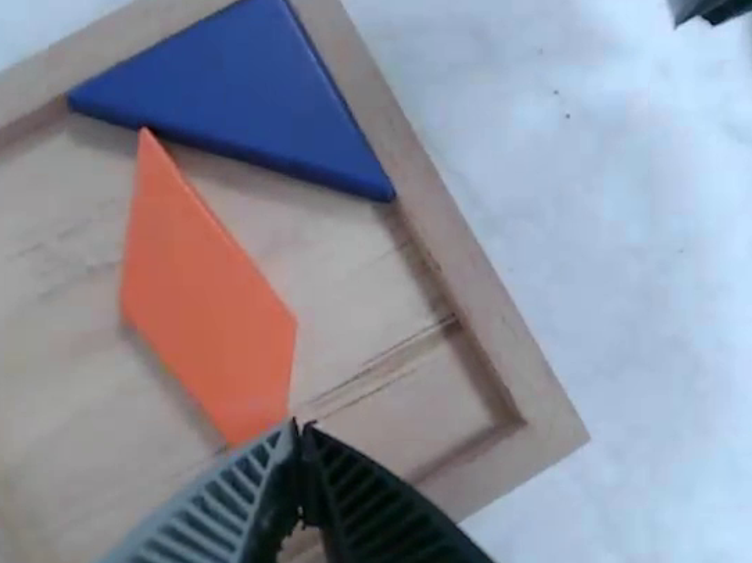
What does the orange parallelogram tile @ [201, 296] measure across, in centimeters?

2.7 centimeters.

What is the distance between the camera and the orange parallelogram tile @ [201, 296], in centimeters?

12.5 centimeters.

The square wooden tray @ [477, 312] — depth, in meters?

0.131 meters.

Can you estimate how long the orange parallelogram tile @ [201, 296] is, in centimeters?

5.1 centimeters.

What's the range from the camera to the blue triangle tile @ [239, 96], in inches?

4.9 inches.

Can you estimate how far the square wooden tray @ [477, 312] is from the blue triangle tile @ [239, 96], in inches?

2.6 inches.

